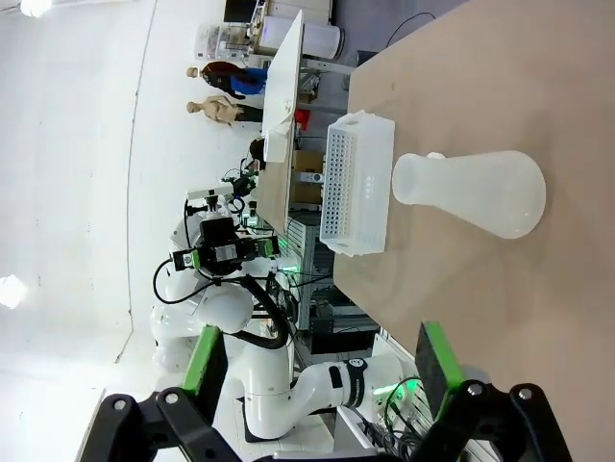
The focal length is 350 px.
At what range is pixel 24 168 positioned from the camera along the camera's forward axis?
3.327 m

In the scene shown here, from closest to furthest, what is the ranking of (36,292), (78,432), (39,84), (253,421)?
(253,421)
(78,432)
(39,84)
(36,292)

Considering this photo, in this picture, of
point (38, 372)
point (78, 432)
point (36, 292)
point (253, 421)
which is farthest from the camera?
point (36, 292)

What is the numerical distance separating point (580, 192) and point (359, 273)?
0.565 m

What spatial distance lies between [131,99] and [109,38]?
0.934 metres

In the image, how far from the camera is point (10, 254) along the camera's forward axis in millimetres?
3420

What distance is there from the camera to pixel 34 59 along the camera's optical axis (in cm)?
304.3

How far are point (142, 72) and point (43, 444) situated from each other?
13.653 feet

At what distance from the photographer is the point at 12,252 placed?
11.273 ft

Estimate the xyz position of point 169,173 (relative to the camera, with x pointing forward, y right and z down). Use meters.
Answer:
(3.986, -1.706, -0.764)

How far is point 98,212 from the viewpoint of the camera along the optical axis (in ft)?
12.410

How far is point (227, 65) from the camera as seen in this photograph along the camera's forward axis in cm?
350.9

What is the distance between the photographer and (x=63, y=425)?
2.284m

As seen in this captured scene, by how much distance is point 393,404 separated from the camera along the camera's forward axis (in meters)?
0.783

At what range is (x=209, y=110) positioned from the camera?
3.865 meters

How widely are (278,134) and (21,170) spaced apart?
3.845m

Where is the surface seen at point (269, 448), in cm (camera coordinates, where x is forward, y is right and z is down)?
(273.1, -35.7, 190.7)

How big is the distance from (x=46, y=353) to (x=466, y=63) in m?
4.817

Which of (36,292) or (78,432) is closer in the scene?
(78,432)

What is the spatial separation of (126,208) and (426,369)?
4.431m

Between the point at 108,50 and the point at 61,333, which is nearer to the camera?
the point at 108,50

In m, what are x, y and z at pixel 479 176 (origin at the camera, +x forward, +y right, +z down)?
(0.311, 0.168, -0.059)

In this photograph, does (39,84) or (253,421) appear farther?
(39,84)
